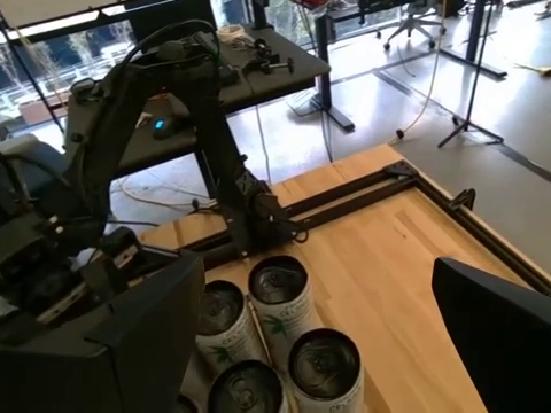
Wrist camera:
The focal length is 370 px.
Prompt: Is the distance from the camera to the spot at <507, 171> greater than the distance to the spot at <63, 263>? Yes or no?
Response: yes

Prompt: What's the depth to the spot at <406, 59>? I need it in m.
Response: The spot at <406, 59> sits about 3.44 metres away.

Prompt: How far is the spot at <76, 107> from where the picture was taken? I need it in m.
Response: Maybe 1.32 metres.

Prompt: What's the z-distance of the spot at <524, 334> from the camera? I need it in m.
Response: Around 0.07 metres.

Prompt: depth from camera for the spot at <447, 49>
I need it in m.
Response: Maybe 3.40 metres.

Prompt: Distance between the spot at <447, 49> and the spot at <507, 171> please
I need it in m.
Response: I get 1.83 metres.

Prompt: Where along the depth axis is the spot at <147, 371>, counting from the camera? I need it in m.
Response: Estimated at 0.07 metres.

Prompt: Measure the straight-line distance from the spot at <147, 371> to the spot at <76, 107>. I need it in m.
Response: I get 1.46 metres.

